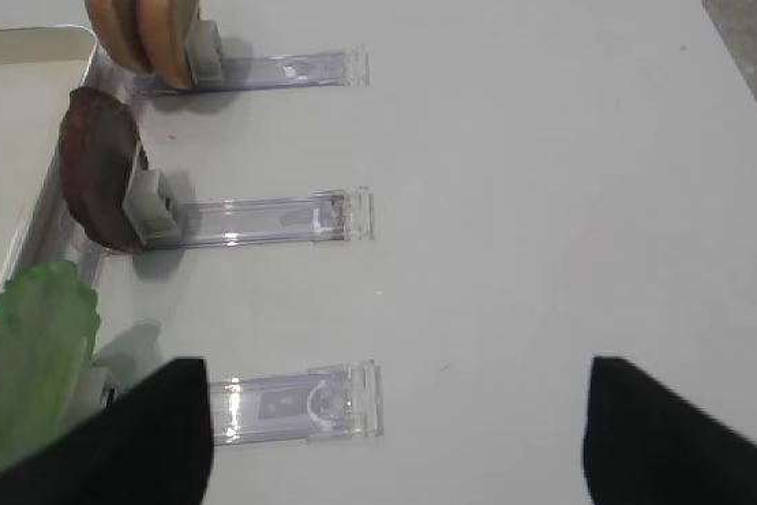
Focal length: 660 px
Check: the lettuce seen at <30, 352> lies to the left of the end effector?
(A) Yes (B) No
A
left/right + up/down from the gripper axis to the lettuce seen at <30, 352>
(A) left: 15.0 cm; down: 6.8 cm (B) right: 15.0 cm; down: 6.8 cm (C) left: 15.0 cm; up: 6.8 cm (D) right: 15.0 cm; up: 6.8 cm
A
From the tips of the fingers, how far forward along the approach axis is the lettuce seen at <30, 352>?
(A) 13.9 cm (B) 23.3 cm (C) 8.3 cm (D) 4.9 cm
A
